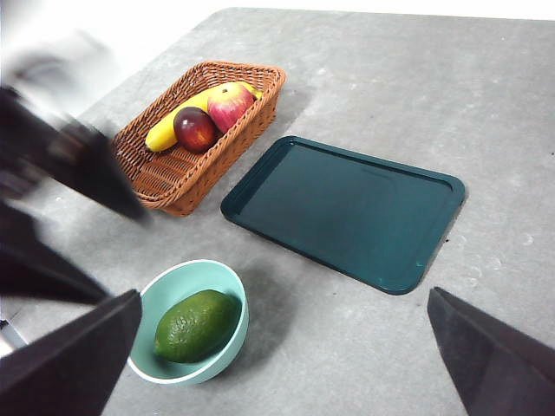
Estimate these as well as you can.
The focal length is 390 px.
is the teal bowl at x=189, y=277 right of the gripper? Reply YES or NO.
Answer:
NO
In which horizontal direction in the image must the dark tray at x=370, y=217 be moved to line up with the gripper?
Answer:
left
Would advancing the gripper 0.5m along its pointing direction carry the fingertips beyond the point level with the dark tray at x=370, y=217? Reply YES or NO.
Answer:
YES
